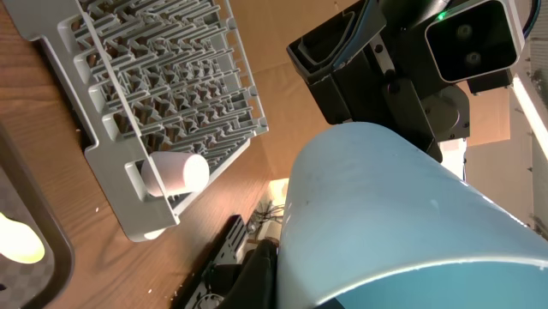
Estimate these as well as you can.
Comparing the surface at (192,137) with the surface at (79,100), the nearer to the camera is the surface at (79,100).
The surface at (287,262) has a depth from the camera of 0.063 meters.
The z-distance from the camera to the surface at (16,199) is 0.311 meters.
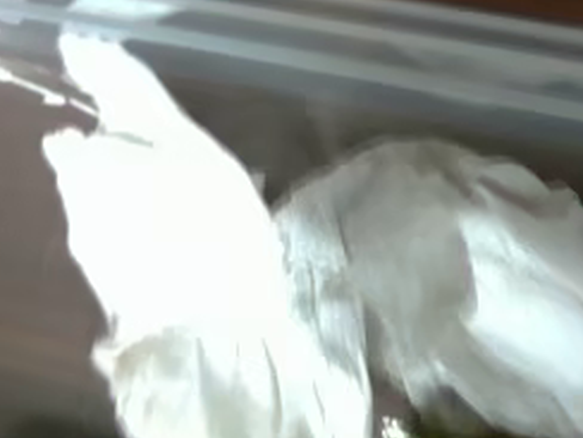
Comparing the surface at (60,436) with the surface at (488,140), the nearer to the camera is the surface at (488,140).
The surface at (436,384) has a depth from the camera of 0.167 meters.
The z-distance from the camera to the surface at (68,247) is 0.230 meters.
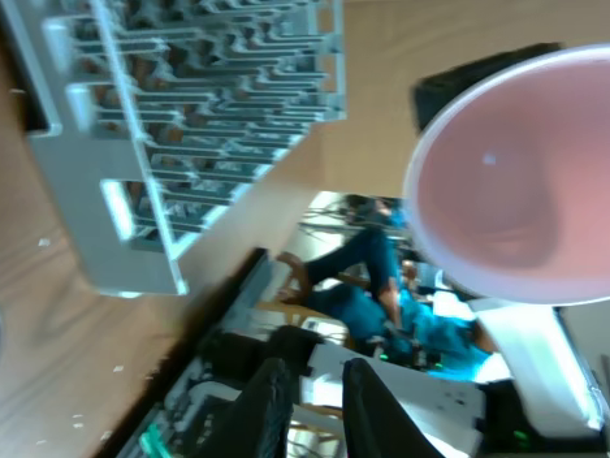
Comparing the surface at (410,357) with the surface at (553,348), the nearer to the camera is the surface at (553,348).
The surface at (63,70) has a depth from the camera of 0.278 meters.
The z-distance from the camera to the surface at (540,17) is 0.681 meters.
